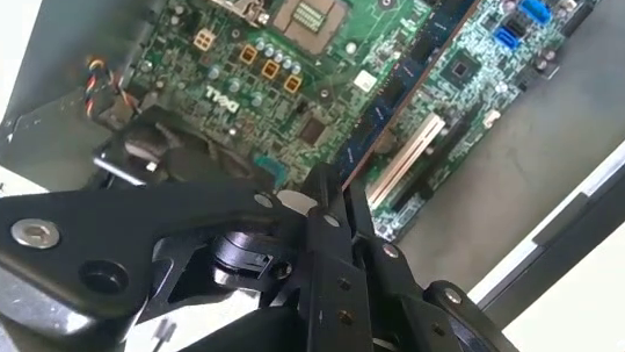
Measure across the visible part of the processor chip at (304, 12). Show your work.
True size ≈ 4.1 cm
Endpoints: (284, 0), (336, 31)
Apparent size = √((336 − 284)² + (31 − 0)²) = 61 px
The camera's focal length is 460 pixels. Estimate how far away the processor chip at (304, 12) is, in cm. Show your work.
Distance = focal length × true size / apparent size = 460 × 4.1 / 61 = 30.9 cm
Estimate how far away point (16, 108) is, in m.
0.211
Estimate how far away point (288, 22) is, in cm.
31.6
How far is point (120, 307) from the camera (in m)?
0.067
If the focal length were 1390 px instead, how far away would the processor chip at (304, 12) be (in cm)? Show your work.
Distance = focal length × true size / apparent size = 1390 × 4.1 / 61 = 93.4 cm
